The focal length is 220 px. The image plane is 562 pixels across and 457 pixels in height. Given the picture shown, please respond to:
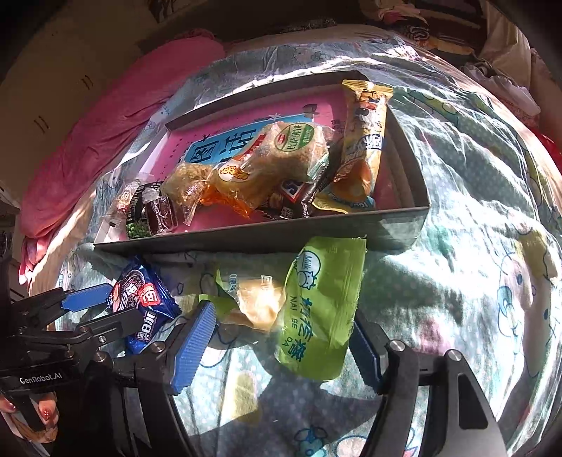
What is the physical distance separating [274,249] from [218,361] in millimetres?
81

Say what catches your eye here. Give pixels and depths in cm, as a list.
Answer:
- box (246, 239): 12.3 cm
- blue packet (144, 306): 13.5 cm
- green milk-snack packet (320, 302): 9.9 cm

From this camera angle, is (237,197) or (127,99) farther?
(127,99)

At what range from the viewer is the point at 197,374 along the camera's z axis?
0.391 ft

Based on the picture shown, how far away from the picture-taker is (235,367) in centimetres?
11.7

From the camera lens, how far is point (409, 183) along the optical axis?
0.107 m

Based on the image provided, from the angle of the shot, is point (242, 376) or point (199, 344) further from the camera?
point (242, 376)

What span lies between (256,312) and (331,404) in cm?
6.7

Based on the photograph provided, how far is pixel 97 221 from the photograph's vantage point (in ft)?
0.901

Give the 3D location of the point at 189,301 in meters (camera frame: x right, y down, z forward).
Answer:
(-0.065, 0.041, 0.145)

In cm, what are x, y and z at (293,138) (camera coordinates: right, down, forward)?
(0.9, -6.5, 12.0)

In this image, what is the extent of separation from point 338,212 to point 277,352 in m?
0.088

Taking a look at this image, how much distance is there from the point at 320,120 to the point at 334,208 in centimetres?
12.7

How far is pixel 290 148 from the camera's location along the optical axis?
117 mm

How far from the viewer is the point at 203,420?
103 mm

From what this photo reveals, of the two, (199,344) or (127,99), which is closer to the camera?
(199,344)

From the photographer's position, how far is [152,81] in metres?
0.489

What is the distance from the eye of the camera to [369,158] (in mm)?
110
